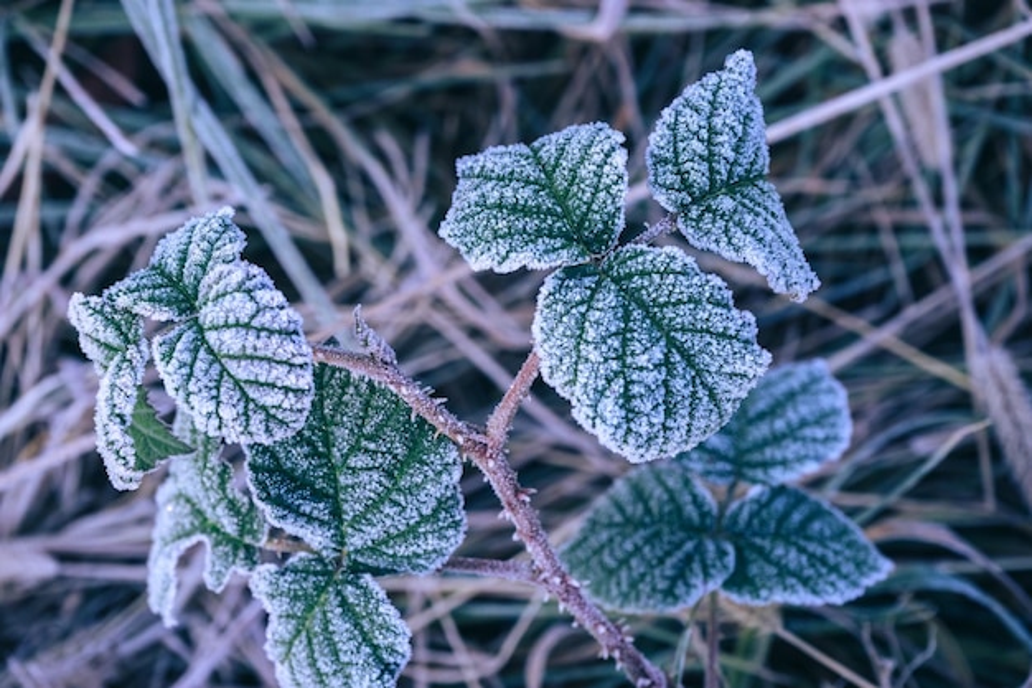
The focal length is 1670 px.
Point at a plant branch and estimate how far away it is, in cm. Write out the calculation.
Pixel: (492, 568)
Endpoints: (445, 563), (536, 576)
Apparent span = √((536 - 445)² + (576 - 563)²) = 92 px
Physical span ≈ 2.0 cm
Depth = focal length · physical span / apparent span = 1670 · 2.0 / 92 = 36.3 cm
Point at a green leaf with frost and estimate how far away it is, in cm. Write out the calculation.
Pixel: (726, 177)
Endpoints: (689, 88), (778, 292)
Apparent span = √((778 - 689)² + (292 - 88)²) = 223 px
Physical span ≈ 4.6 cm
Depth = focal length · physical span / apparent span = 1670 · 4.6 / 223 = 34.4 cm
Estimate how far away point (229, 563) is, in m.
0.378
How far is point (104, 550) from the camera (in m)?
0.553
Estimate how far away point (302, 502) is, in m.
0.364
